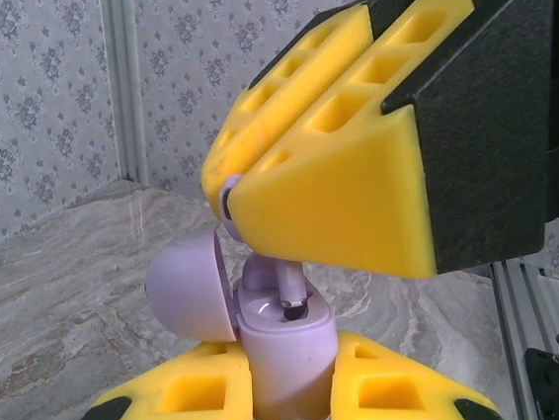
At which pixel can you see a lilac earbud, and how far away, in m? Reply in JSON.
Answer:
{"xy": [287, 290], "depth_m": 0.080}

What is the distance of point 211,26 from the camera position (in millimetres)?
664

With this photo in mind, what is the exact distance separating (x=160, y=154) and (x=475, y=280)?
0.639 metres

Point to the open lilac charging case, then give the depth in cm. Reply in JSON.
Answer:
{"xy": [285, 361], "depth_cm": 7.3}

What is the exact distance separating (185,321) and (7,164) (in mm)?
650

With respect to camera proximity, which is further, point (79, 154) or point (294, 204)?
point (79, 154)

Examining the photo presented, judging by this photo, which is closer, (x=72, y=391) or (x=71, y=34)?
(x=72, y=391)

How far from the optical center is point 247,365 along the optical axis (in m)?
0.073

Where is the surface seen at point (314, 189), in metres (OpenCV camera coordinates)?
(0.006, -0.004, 0.070)

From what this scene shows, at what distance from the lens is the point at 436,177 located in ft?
0.217

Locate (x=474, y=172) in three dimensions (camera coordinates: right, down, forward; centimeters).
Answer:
(3.5, -0.7, 6.9)

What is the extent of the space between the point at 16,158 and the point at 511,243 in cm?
69.3

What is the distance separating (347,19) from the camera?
0.100 metres

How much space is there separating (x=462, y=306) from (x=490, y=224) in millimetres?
528

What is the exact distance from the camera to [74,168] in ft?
2.323

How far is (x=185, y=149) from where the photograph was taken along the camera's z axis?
0.791 m

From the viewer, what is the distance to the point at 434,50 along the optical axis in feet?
0.210

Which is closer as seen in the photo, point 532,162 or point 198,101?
point 532,162

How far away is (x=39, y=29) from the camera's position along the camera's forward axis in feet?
1.916
